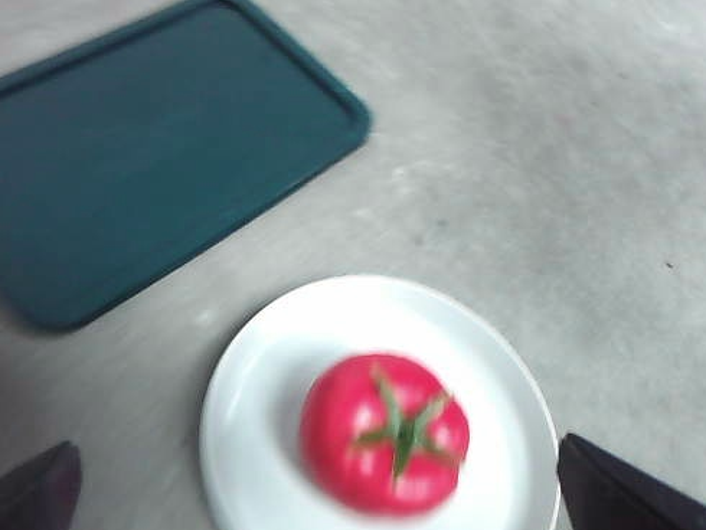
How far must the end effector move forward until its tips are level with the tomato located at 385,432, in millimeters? Approximately 147 mm.
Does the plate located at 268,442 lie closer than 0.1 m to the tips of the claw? No
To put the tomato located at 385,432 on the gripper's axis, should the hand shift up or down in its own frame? Shift down.
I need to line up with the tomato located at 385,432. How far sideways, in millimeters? Close to 27 mm right.
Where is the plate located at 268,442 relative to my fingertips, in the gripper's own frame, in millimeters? You'd move 28 mm left, 114 mm down and 181 mm forward.
